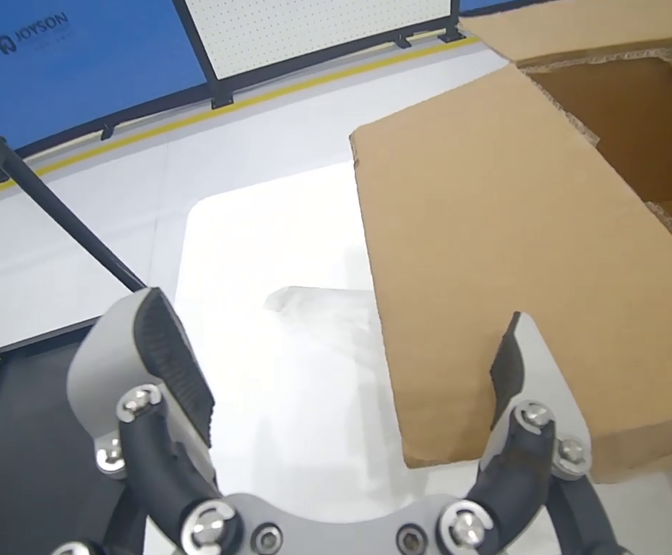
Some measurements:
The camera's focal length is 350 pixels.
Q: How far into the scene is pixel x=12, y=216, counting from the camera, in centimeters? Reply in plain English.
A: The z-distance from the camera to pixel x=12, y=216 is 171.7 centimeters.
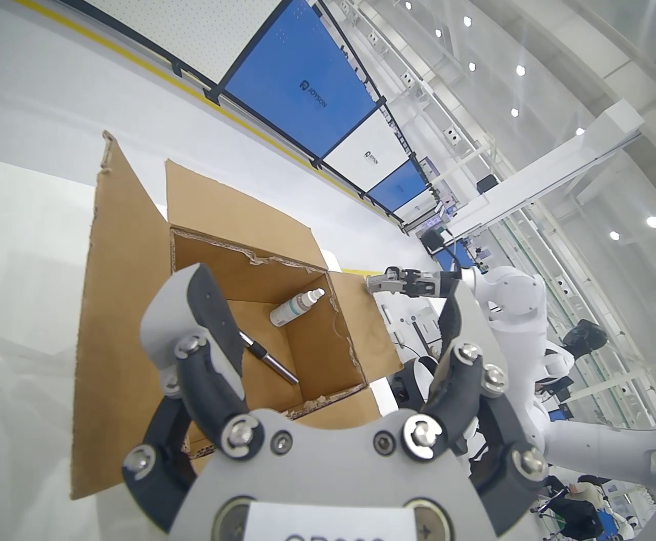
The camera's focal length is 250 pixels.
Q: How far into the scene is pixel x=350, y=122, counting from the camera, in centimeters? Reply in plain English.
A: The z-distance from the camera to pixel x=350, y=122 is 282.5 centimeters.
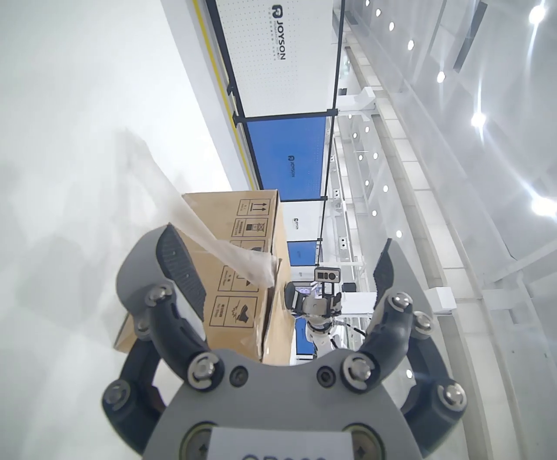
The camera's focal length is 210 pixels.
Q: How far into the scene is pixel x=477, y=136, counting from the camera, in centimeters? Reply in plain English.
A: The z-distance from the camera to pixel x=477, y=136 is 408.6 centimeters.
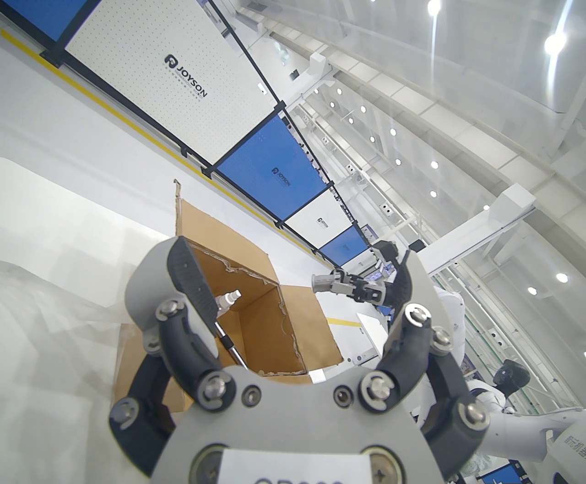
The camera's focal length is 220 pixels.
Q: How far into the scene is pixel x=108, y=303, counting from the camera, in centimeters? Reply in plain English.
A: The z-distance from the camera to pixel x=108, y=303 is 37.3 centimeters.
